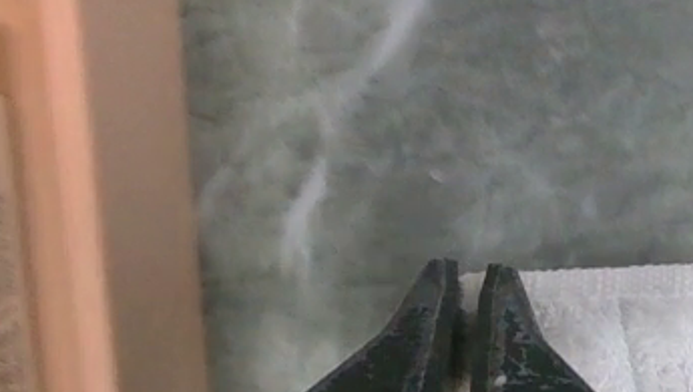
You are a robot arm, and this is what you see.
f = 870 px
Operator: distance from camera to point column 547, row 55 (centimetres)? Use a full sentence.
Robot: From the look of it, point column 547, row 55 is 14.4 cm from the camera.
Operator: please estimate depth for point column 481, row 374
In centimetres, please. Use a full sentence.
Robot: Point column 481, row 374 sits 9.3 cm from the camera.
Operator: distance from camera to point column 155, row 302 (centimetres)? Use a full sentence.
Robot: Point column 155, row 302 has a depth from the camera of 13.7 cm.
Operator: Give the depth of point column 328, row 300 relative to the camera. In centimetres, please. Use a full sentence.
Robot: The distance from the camera to point column 328, row 300 is 15.9 cm.
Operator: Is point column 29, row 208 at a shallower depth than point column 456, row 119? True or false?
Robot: True
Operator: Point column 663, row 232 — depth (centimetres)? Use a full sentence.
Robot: The scene depth at point column 663, row 232 is 14.9 cm.
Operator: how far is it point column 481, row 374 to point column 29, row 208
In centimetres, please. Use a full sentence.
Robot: The distance separating point column 481, row 374 and point column 29, row 208 is roughly 6.9 cm.
